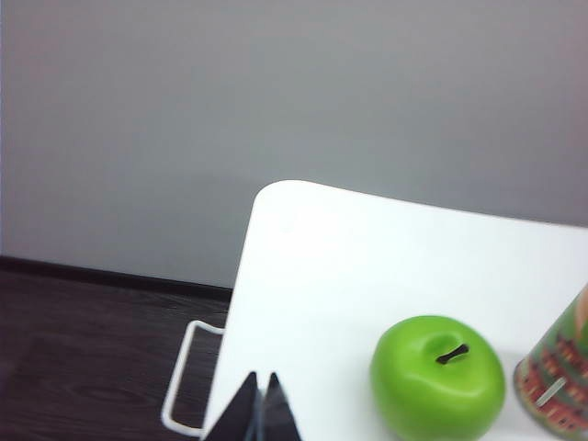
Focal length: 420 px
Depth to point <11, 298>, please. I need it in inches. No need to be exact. 45 inches.
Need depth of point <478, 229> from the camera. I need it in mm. 447 millimeters.
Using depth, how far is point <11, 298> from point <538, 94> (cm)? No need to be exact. 135 centimeters.
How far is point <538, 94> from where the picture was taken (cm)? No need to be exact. 72 centimeters.
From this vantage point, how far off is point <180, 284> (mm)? 1147 millimeters.
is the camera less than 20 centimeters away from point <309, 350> No.
